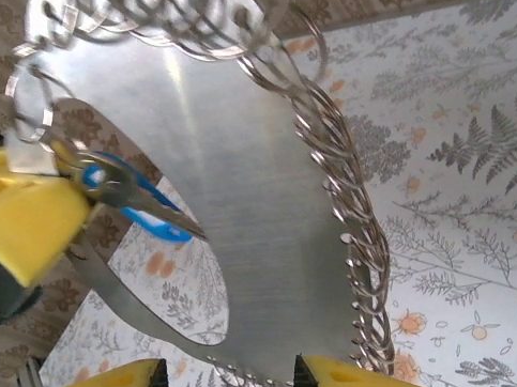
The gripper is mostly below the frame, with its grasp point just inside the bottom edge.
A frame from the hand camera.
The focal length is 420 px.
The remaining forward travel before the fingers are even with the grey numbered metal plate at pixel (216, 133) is 4 cm.
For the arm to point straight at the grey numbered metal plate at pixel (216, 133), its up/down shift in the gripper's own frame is 5 cm up.
